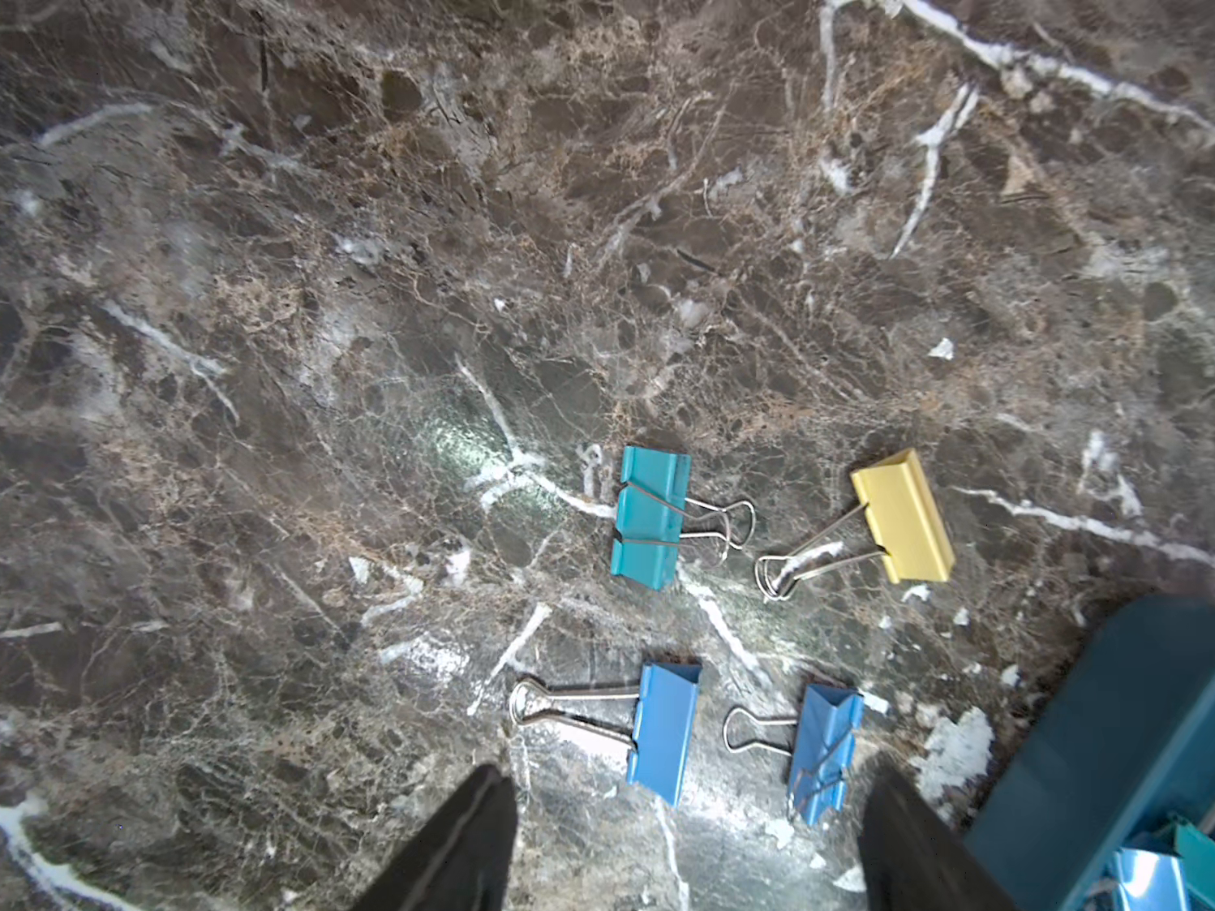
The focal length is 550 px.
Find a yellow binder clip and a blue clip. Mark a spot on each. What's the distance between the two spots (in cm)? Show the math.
Yellow binder clip: pixel (906, 525), depth ≈ 22.5 cm
Blue clip: pixel (830, 707), depth ≈ 22.7 cm
Difference across the image ≈ 7.8 cm
Depth difference = 22.7 - 22.5 = 0.2 cm
Straight-line distance = sqrt(difference across the image^2 + depth difference^2) = sqrt(7.8^2 + 0.2^2) = 7.8 cm
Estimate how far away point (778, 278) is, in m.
0.23
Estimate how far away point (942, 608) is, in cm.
25.0
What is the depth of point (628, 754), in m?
0.24
